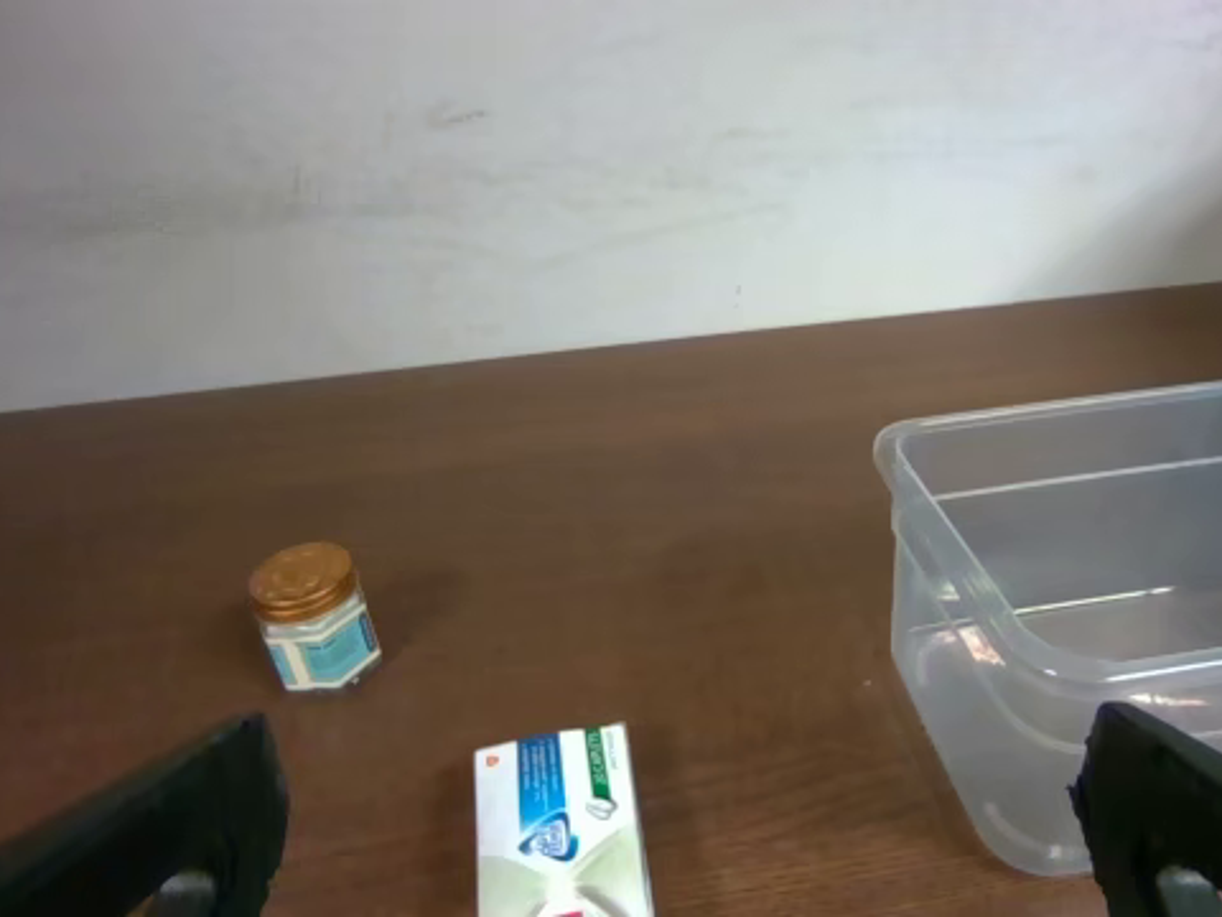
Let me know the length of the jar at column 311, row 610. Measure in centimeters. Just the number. 5.9
